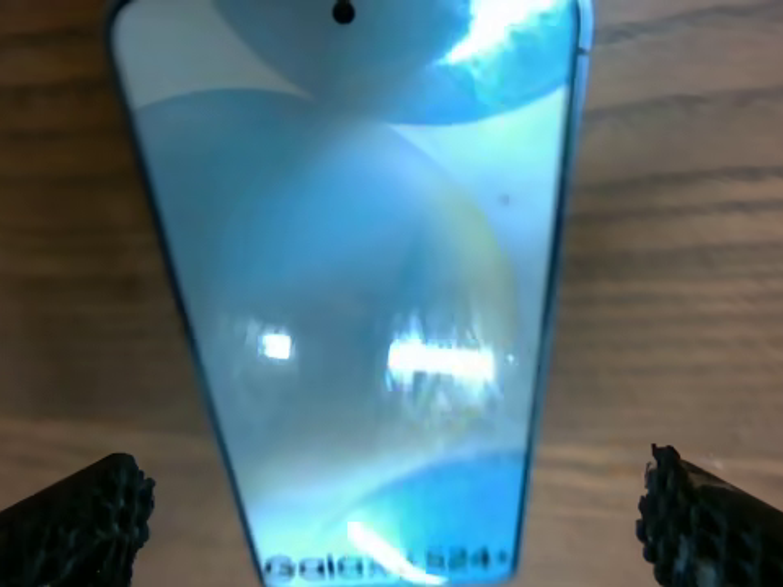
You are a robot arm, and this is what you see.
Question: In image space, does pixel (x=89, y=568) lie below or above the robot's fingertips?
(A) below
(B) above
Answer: A

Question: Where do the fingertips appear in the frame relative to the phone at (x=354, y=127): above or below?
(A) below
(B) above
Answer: A

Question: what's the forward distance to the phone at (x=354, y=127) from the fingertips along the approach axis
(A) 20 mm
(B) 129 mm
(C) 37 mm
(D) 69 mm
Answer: A

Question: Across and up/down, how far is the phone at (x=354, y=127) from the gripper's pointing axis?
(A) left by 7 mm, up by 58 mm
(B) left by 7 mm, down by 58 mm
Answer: A

